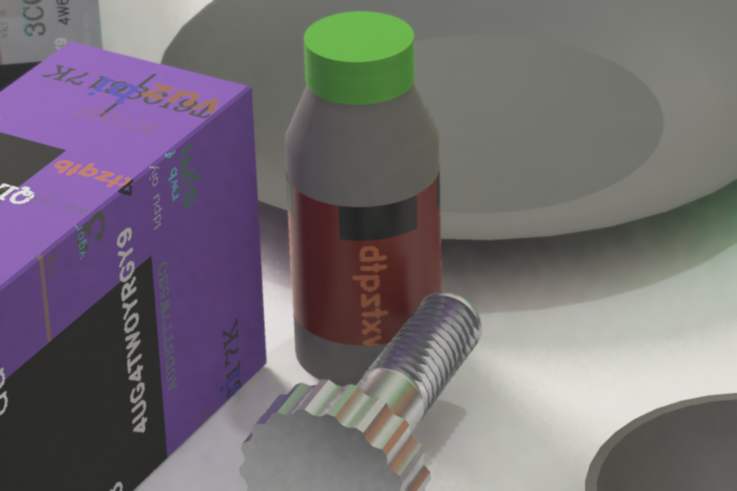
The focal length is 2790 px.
how far between the bolt seen at x=365, y=415 and the surface at x=689, y=37
(Unit: centimetres) Just the number. -> 28.9
Where along the depth axis is the bolt seen at x=365, y=415, counting from the camera? (Unit: centimetres) Just the number. -> 70.5
Report the depth value at the bottle seen at x=360, y=195. (Unit: centimetres) Just the number. -> 76.2
Find the depth of the surface at x=689, y=37. (Unit: centimetres) Just the number. -> 94.7
From the camera, how far is the plate seen at x=517, y=101? (Unit: centimetres) Just the number. -> 93.0
